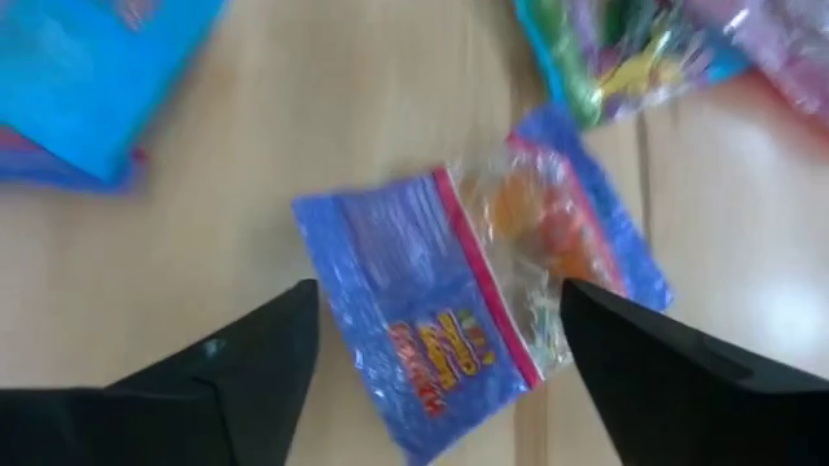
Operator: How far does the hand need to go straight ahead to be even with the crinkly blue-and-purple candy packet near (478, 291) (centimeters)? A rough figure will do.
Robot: 1cm
